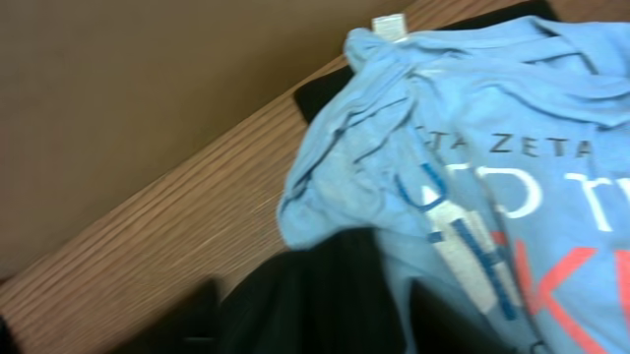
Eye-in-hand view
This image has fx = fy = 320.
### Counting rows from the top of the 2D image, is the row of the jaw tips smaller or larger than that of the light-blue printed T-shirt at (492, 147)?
The row number is larger for the jaw tips.

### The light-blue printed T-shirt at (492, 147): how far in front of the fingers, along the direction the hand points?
Something like 11.1 centimetres.

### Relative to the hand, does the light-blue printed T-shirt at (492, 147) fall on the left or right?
I'd say right.

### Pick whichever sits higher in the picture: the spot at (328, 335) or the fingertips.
In the picture, the fingertips appear higher than the spot at (328, 335).

